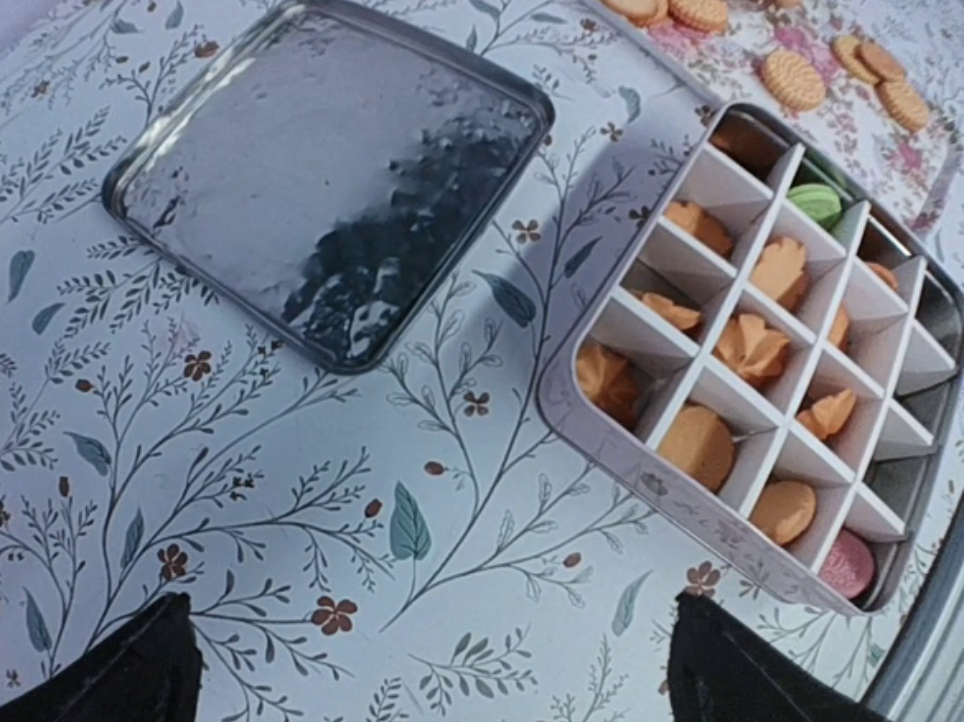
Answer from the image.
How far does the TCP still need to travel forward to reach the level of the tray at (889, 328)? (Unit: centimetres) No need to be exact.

Moving straight along its axis, the tool tip reaches the level of the tray at (889, 328) after 14 centimetres.

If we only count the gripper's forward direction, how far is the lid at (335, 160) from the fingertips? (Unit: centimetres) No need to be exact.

Only counting the approach direction, the lid at (335, 160) is forward of the fingertip plane by 22 centimetres.

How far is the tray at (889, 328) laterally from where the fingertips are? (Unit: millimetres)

Taken left-right from the claw, the tray at (889, 328) is located 223 millimetres right.

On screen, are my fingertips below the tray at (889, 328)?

Yes.

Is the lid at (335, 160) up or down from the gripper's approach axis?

To aim directly at the lid at (335, 160), the end effector must shift, in its own frame, up.

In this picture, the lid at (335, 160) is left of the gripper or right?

The lid at (335, 160) lies to the gripper's left.

